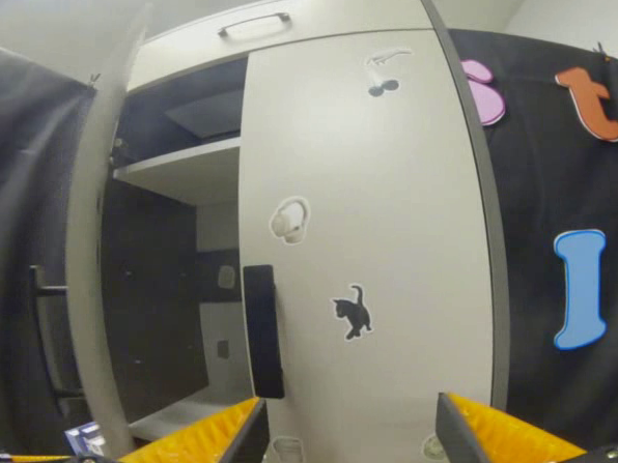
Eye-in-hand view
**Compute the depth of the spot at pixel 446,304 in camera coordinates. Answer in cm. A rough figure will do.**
28 centimetres

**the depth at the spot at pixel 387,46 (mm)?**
358 millimetres

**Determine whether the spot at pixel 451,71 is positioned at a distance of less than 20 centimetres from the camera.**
no

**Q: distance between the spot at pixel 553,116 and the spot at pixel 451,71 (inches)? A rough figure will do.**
19 inches

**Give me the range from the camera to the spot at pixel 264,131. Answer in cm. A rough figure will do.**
37 centimetres

